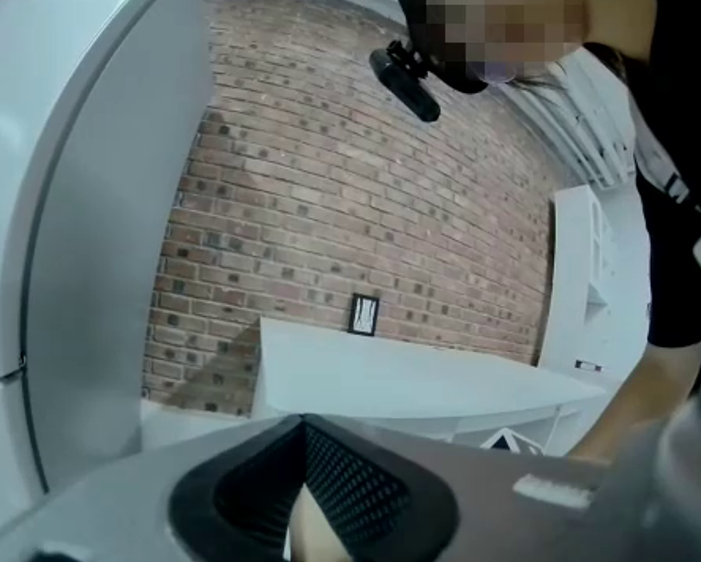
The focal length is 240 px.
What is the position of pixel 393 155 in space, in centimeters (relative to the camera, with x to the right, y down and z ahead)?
(19.9, -53.5, 98.4)

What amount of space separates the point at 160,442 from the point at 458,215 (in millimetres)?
1614

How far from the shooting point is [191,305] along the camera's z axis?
0.663m

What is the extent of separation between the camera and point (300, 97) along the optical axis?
0.821 m

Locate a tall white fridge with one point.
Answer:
(5, 171)

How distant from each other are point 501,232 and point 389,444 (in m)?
1.493

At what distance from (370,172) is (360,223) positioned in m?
0.219

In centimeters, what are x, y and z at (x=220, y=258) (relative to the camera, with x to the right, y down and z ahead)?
(-42.5, -8.3, 70.5)

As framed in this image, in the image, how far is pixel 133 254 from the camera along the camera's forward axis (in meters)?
0.404

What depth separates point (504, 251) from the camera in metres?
1.280

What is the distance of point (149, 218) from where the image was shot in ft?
1.474

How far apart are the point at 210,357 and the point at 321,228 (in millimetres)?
606

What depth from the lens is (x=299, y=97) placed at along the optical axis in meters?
0.818

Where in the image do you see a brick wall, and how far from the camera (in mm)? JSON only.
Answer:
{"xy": [322, 201], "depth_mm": 854}

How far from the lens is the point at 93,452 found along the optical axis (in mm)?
248

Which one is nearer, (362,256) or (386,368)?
(386,368)

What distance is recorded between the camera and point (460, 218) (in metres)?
1.133

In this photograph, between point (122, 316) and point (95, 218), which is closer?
point (95, 218)

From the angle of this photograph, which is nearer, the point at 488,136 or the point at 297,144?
the point at 297,144
